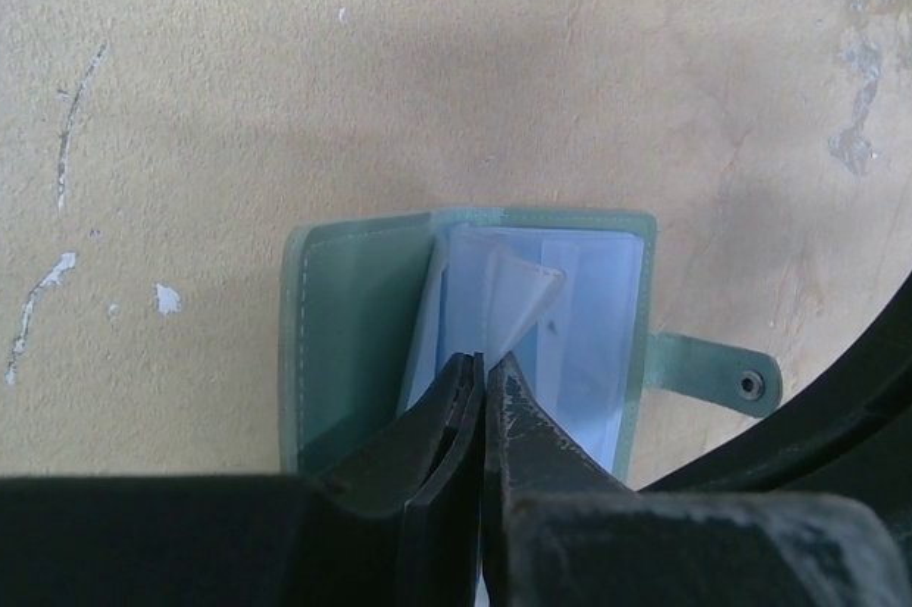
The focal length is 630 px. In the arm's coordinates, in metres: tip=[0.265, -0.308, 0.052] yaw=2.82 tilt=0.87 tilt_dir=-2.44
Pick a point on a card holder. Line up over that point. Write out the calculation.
Card holder: at (346, 328)
Where the gripper would land: (428, 337)
Error right in the image: about -0.021 m
Error up in the image: about 0.003 m
Image right, in the arm's axes = (cos(yaw), sin(yaw)) = (cos(2.82), sin(2.82)) = (-0.949, 0.316)
Image up, in the arm's axes = (-sin(yaw), cos(yaw)) = (-0.316, -0.949)
Move = error right * image right + error up * image up = -0.021 * (-0.949, 0.316) + 0.003 * (-0.316, -0.949) = (0.019, -0.009) m
Goal = tip + move = (0.265, -0.308) + (0.019, -0.009) = (0.284, -0.317) m
Length of the move = sqrt(0.019^2 + (-0.009)^2) = 0.021 m
Already lined up (within 0.02 m)? 0.021 >= 0.02, so no
